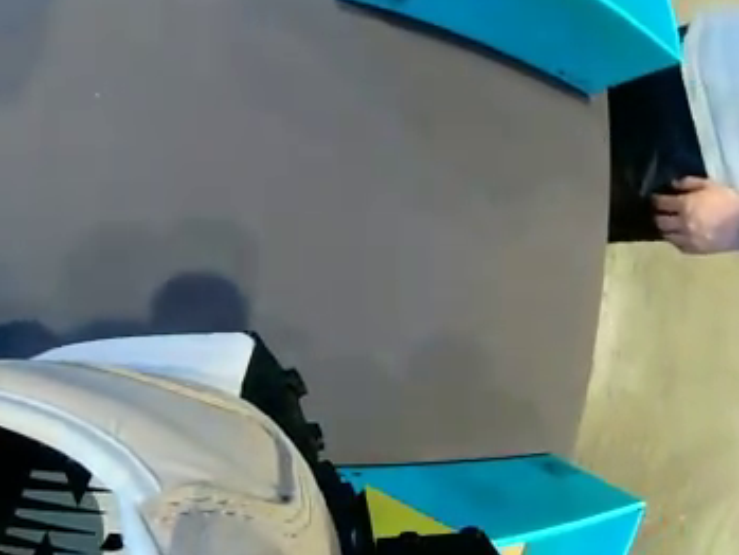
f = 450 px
What is the true 3D distance from the spot at pixel x=464, y=106 to the spot at pixel x=572, y=448?
a) 38 centimetres
b) 5 centimetres
c) 10 centimetres
d) 19 centimetres
-> a
What's the camera's distance to the spot at pixel x=433, y=435?
a) 38 centimetres
b) 19 centimetres
-> a
What's the depth to the spot at pixel x=572, y=448?
a) 11 centimetres
b) 45 centimetres
c) 90 centimetres
d) 23 centimetres
-> b
Roughly how much farther back than the spot at pixel x=464, y=106 is the spot at pixel x=613, y=416?
a) 123 centimetres
b) 52 centimetres
c) 80 centimetres
d) 34 centimetres
-> a
Is the spot at pixel x=617, y=412 at less than 96 centimetres from the camera?
a) Yes
b) No
-> b
The spot at pixel x=693, y=373 vs the spot at pixel x=130, y=202: how much deeper into the scene is the first?
a) 158 centimetres
b) 82 centimetres
-> a
how far away is the spot at pixel x=130, y=202 from the spot at pixel x=613, y=416
a) 190 centimetres
b) 91 centimetres
-> a
